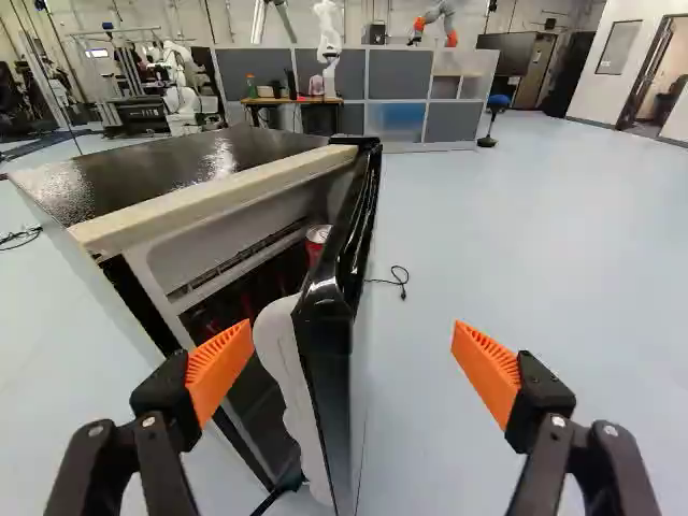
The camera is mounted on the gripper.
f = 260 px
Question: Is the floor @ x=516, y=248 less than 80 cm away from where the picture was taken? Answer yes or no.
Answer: no

